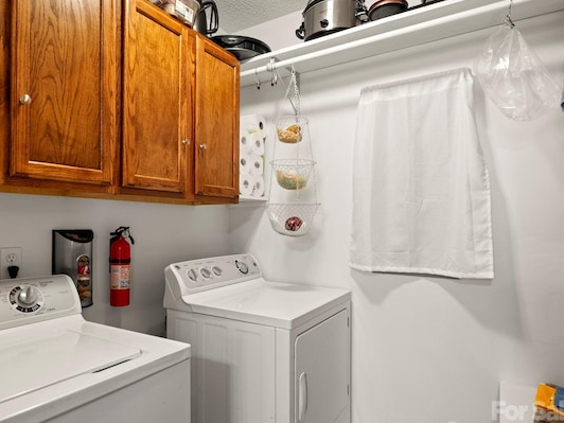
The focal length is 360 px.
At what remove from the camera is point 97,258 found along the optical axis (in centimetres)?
171

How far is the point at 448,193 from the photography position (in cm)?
187

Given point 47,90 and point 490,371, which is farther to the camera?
point 490,371

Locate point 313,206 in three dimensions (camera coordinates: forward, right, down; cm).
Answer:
(217, 18, -3)

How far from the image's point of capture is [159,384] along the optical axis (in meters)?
1.08

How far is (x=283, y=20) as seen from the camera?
247cm

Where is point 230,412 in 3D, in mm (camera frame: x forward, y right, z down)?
(1595, -229, 887)

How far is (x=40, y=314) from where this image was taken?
1297 mm

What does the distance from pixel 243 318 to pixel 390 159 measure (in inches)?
45.2

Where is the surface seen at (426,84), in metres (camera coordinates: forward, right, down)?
(1.93, 0.75, -0.66)

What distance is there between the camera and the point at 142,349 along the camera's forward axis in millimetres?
1143

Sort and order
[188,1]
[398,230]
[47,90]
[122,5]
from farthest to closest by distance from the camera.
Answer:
[398,230]
[188,1]
[122,5]
[47,90]

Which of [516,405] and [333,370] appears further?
[333,370]

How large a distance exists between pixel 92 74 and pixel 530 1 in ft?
5.78

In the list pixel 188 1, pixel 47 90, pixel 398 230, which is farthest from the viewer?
pixel 398 230

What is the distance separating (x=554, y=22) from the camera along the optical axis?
169 cm

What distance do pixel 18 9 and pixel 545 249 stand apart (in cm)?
222

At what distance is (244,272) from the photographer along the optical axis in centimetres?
227

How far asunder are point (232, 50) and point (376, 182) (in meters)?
1.12

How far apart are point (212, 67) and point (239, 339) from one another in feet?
4.40

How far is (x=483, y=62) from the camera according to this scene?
1.63 metres

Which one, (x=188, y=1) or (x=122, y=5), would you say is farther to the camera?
(x=188, y=1)

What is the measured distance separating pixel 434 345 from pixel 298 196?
1096mm
